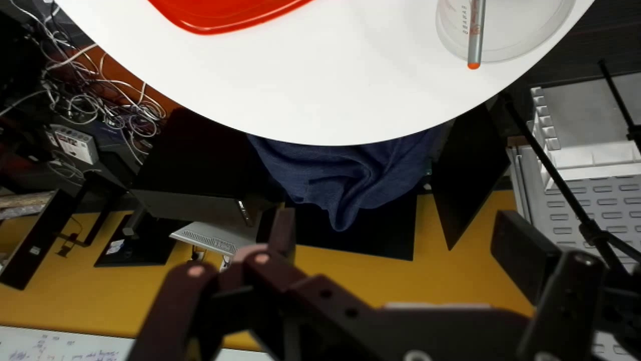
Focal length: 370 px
Query: Which would the camera see as farther away: pixel (43, 125) or pixel (66, 30)?
Result: Pixel (43, 125)
Query: what is distance between pixel (136, 123) and pixel (558, 136)
Result: Approximately 1.81 m
Query: Which one is more distant from the lens: pixel (411, 248) or pixel (558, 136)?
Result: Pixel (411, 248)
Query: Which is the closer of the two, pixel (19, 21) or pixel (136, 123)?
Result: Pixel (19, 21)
Query: camera to pixel (1, 187) distance pls
Result: Approximately 2.75 m
